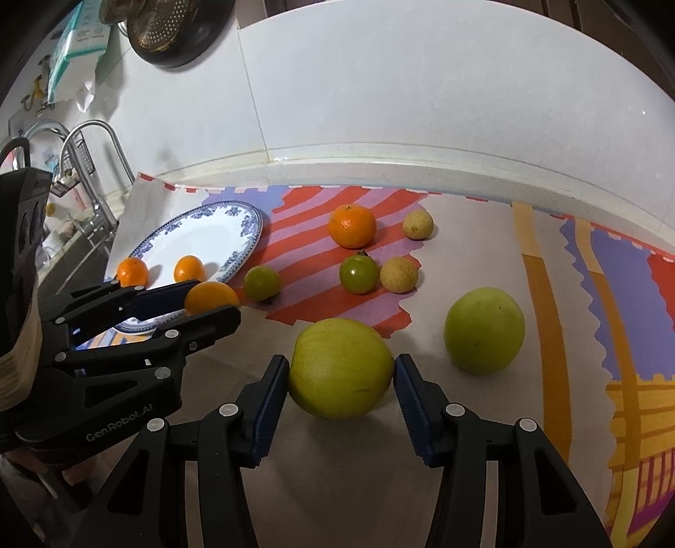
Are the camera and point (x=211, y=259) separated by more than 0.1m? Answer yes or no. Yes
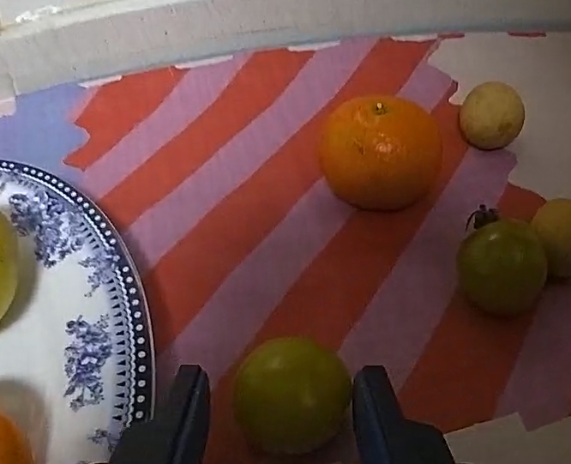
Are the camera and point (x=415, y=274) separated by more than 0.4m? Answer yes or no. No
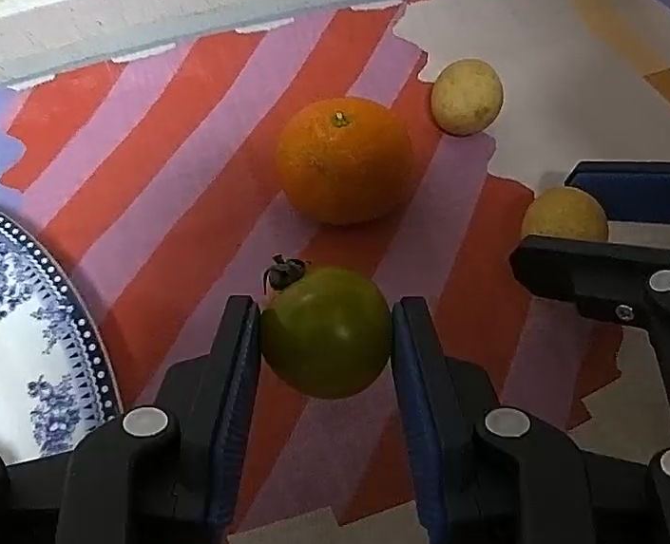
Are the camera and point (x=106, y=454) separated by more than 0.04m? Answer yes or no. Yes
